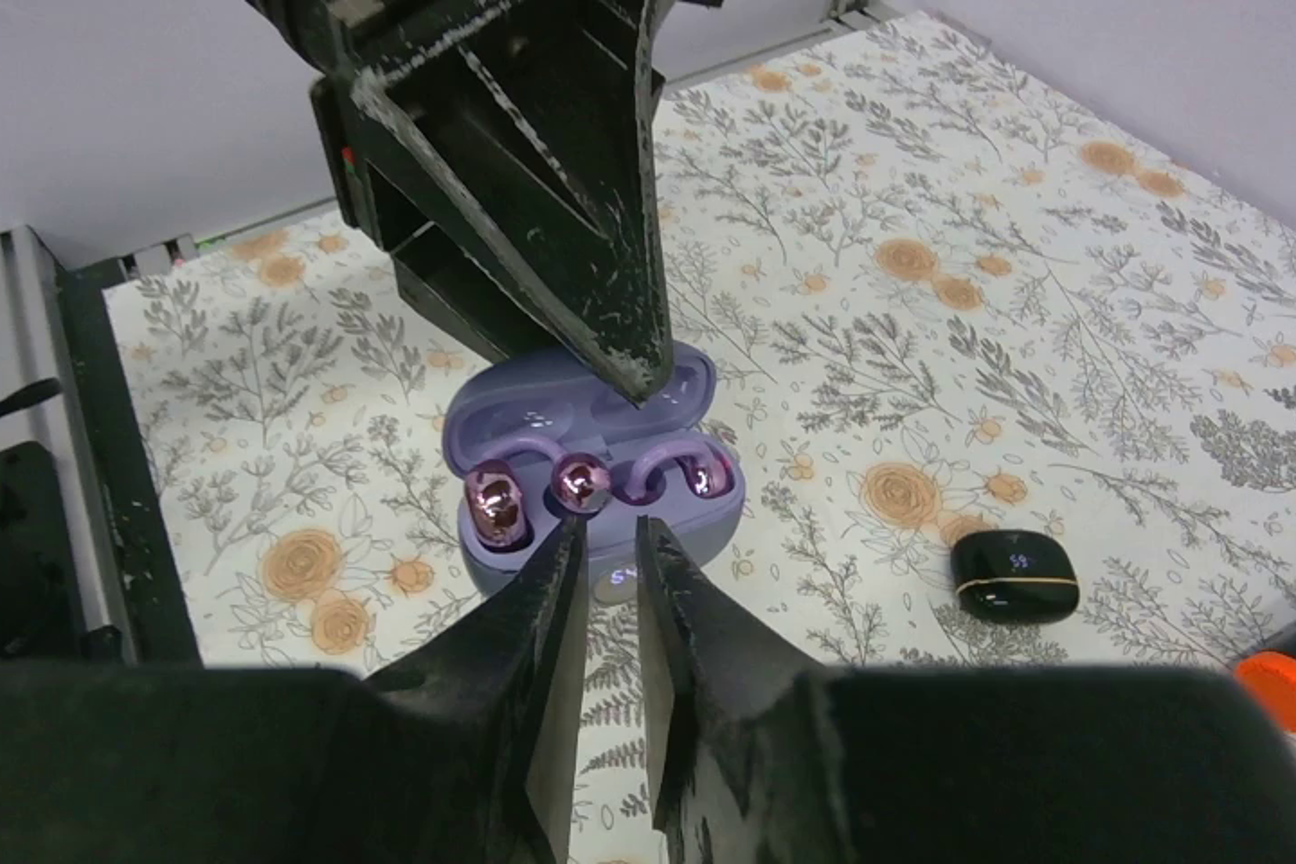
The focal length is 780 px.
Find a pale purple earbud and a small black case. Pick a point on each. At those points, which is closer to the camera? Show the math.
Pale purple earbud: at (704, 468), depth ≈ 17.0 cm
Small black case: at (1012, 567), depth ≈ 35.0 cm
Compare the depths: 17.0 < 35.0
Closer to the camera: pale purple earbud
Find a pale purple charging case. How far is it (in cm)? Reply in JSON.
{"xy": [540, 396], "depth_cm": 16.5}
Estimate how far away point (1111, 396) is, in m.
0.434
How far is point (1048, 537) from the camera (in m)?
0.384
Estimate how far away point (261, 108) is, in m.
0.563
